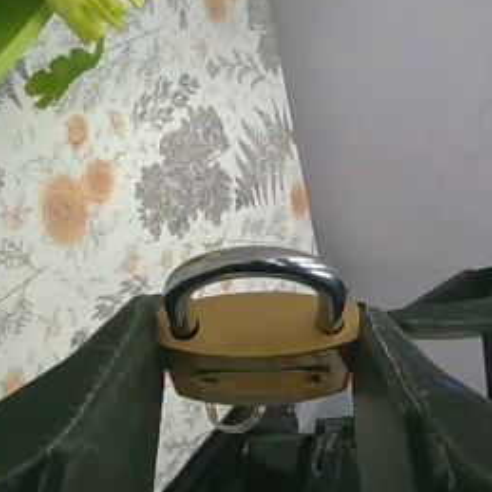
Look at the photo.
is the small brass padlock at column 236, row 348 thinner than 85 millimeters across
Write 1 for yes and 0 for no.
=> 1
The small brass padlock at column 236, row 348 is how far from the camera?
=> Approximately 125 millimeters.
